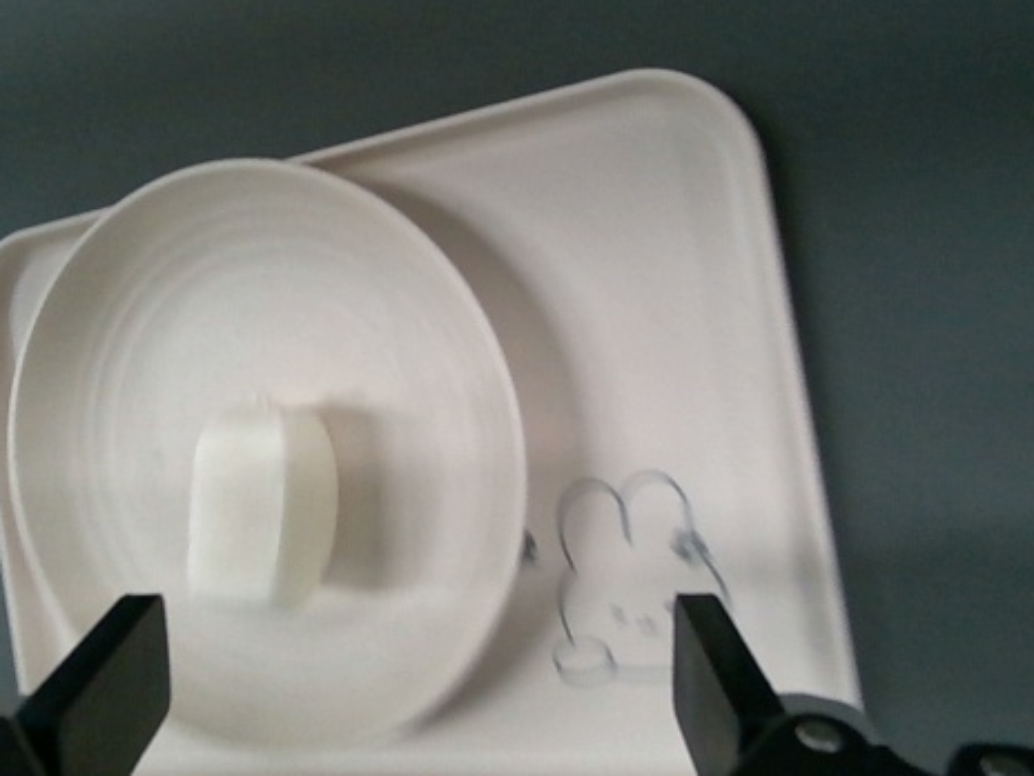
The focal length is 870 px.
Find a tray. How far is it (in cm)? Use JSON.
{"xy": [678, 270], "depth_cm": 26.0}
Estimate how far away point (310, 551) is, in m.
0.276
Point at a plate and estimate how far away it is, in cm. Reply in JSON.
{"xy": [143, 386], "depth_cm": 32.2}
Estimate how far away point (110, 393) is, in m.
0.323
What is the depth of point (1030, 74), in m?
0.234
